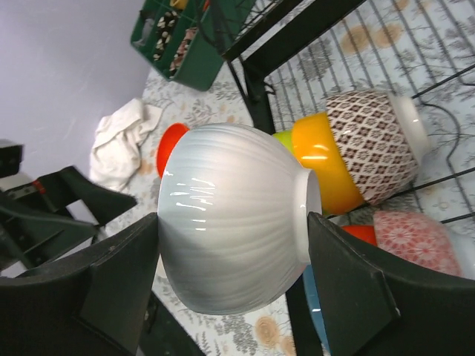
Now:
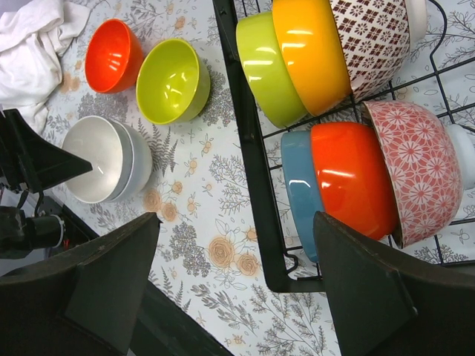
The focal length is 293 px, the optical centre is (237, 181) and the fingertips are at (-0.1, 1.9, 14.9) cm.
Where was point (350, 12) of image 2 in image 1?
[351, 143]
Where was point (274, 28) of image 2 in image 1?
[294, 150]
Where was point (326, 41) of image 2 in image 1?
[337, 162]
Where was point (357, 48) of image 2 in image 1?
[362, 170]
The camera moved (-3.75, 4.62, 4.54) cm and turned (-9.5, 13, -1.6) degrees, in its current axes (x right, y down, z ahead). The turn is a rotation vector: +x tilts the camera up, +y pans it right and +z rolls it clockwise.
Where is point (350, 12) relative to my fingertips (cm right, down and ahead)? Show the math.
Match in image 1: (351, 143)
Lens distortion: small
With the camera's turn undone = (351, 143) rotated by (9.5, -13, 1.6) degrees = (284, 98)
Shift in y = 98 - 12 = 86 px
Pixels from centre = 98 - 181 = -83 px
Depth = (focal length * move down - pixels from centre * move ahead) / shift = (293 * 4.62 - (-83) * 4.54) / 86 = (1353.66 - (-376.82)) / 86 = 1730.48 / 86 = 20.1 cm
Right of the camera: about 7.9 cm
Down from the camera: about -11.7 cm
From the fingertips = (right, down, depth) - fingertips = (7.9, -11.7, 20.1) - (-0.1, 1.9, 14.9) = (8.0, -13.6, 5.2) cm
Between the fingers? no
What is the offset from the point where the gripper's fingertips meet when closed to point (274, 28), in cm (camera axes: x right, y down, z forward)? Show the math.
Match in image 1: (294, 150)
Lens distortion: small
With the camera's turn undone = (294, 150) rotated by (9.5, -13, 1.6) degrees = (229, 101)
Shift in y = 101 - 28 = 73 px
Pixels from centre = 101 - 181 = -80 px
Depth = (focal length * move down - pixels from centre * move ahead) / shift = (293 * 4.62 - (-80) * 4.54) / 73 = (1353.66 - (-363.2)) / 73 = 1716.86 / 73 = 23.5 cm
Right of the camera = (x - centre x) * depth / focal length = (274 - 237) * 23.5 / 293 = 3.0 cm
Down from the camera = (y - centre y) * depth / focal length = (28 - 181) * 23.5 / 293 = -12.3 cm
From the fingertips = (right, down, depth) - fingertips = (3.0, -12.3, 23.5) - (-0.1, 1.9, 14.9) = (3.1, -14.2, 8.6) cm
Between the fingers? no
